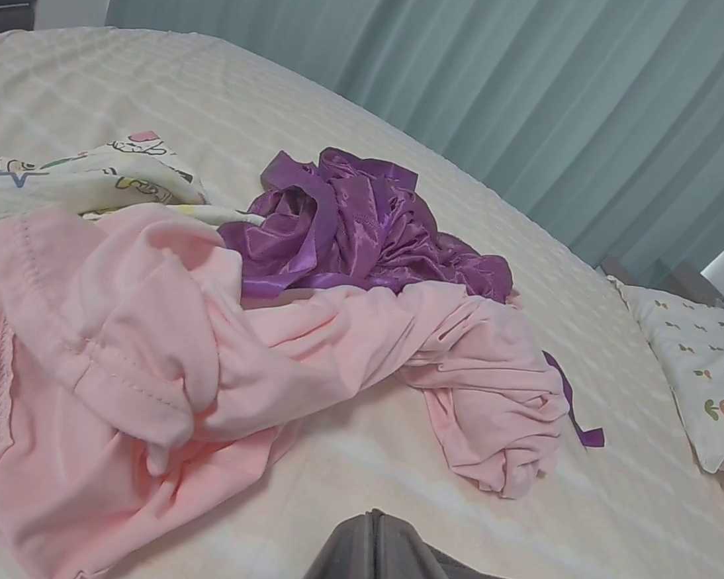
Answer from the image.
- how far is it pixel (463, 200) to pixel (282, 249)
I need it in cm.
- 57.5 centimeters
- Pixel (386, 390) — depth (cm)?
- 22.7 centimeters
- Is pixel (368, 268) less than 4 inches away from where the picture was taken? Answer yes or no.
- no
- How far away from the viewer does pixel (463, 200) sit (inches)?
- 27.8 inches
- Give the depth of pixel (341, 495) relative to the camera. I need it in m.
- 0.157 meters
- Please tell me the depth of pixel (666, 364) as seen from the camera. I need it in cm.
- 59.0 centimeters
